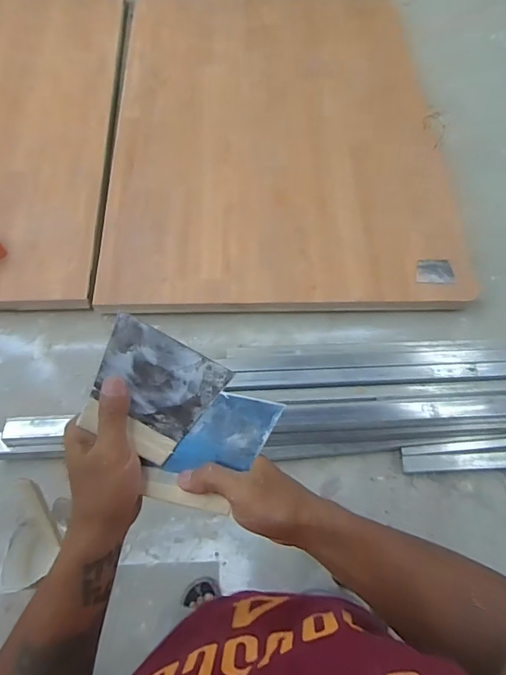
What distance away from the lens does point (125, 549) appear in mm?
1418

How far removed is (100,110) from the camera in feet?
7.434

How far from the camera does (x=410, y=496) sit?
151.7 centimetres

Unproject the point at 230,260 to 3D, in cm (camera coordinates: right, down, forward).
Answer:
(-9.2, -31.2, 184.6)

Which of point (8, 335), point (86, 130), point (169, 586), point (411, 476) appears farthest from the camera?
point (86, 130)

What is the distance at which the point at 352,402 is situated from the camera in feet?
5.456

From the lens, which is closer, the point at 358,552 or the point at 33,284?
the point at 358,552

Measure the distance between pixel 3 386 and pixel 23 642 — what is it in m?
1.469

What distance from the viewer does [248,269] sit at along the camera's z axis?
6.152 feet

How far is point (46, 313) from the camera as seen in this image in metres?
1.731

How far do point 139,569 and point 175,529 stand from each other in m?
0.151

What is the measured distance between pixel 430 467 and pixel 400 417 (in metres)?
0.194

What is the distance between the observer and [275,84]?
81.49 inches

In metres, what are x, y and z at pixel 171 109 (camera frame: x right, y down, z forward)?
(-0.383, -1.068, 2.140)

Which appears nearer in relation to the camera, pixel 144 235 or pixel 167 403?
pixel 167 403

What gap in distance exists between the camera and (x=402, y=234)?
6.357 feet

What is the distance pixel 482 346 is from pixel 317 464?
0.824 m

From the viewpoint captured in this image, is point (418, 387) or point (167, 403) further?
point (418, 387)

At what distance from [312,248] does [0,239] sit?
1253mm

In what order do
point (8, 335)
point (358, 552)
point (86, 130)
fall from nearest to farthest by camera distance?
1. point (358, 552)
2. point (8, 335)
3. point (86, 130)

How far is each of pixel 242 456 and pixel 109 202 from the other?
5.842 ft

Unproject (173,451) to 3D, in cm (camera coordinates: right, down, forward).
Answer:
(-6.8, 9.8, 39.3)

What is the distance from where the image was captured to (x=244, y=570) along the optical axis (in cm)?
140.1
